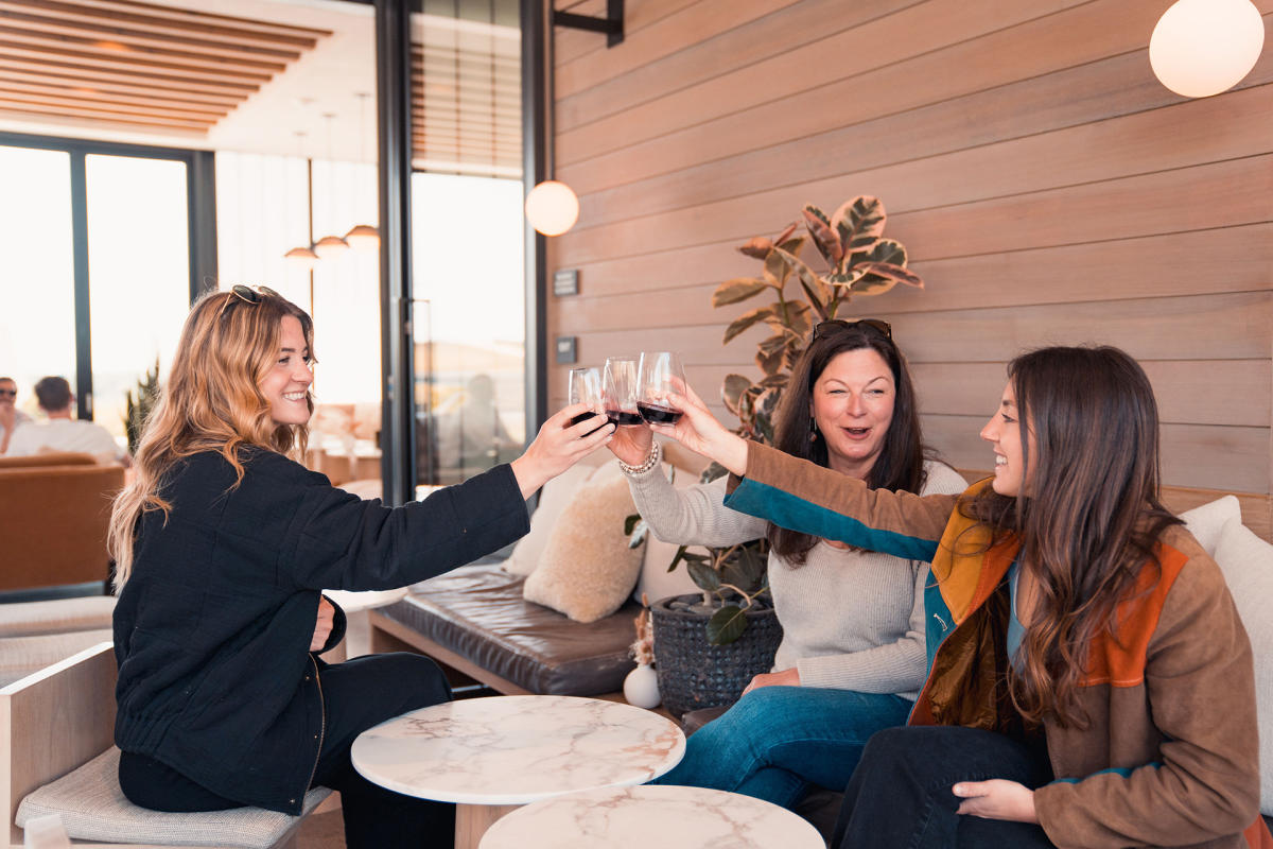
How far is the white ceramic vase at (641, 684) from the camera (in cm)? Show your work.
Opposite edges: (642, 664), (642, 708)
Actual size ≈ 10.8 cm
Apparent size = 708 - 664 = 44 px
Focal length ≈ 1050 px
Depth = focal length * actual size / apparent size = 1050 * 10.8 / 44 = 257.7 cm
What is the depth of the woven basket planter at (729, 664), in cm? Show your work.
Opposite edges: (654, 638), (781, 638)
Actual size ≈ 29.2 cm
Apparent size = 781 - 654 = 127 px
Depth = focal length * actual size / apparent size = 1050 * 29.2 / 127 = 241.4 cm
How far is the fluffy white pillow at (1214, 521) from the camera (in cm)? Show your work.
Opposite edges: (1193, 536), (1238, 499)
Actual size ≈ 9.9 cm
Apparent size = sqrt((1238 - 1193)^2 + (536 - 499)^2) = 58 px
Depth = focal length * actual size / apparent size = 1050 * 9.9 / 58 = 179.2 cm
